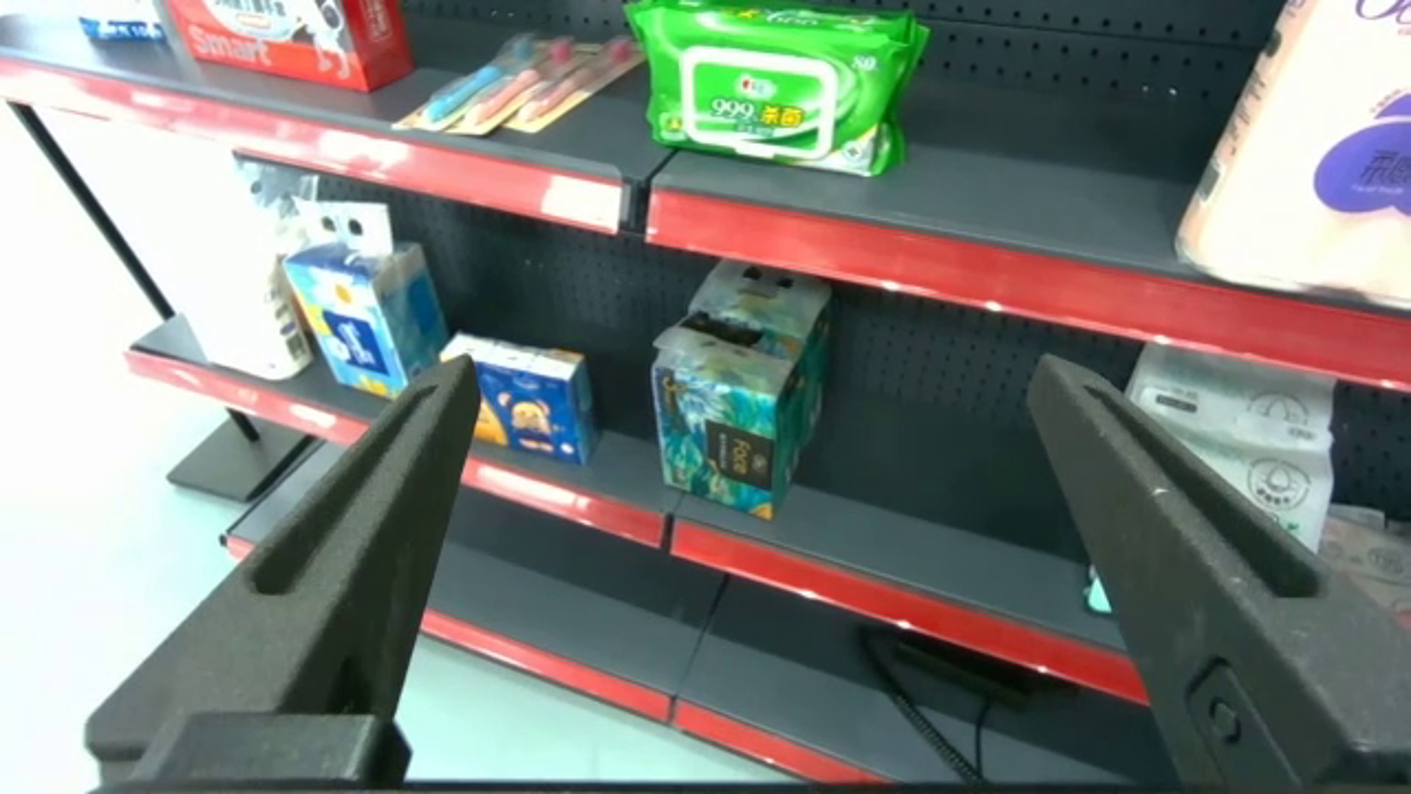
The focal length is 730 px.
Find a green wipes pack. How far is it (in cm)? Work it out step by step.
Position in the image: (781, 78)
Endpoints: (650, 76), (899, 95)
Size in the image = sqrt((899 - 650)**2 + (95 - 76)**2) = 250 px
Real size ~ 18.0 cm
Distance = focal length * real size / size in the image = 730 * 18.0 / 250 = 52.6 cm
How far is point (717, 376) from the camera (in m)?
0.682
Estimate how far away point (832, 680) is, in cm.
101.4
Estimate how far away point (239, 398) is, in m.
0.917
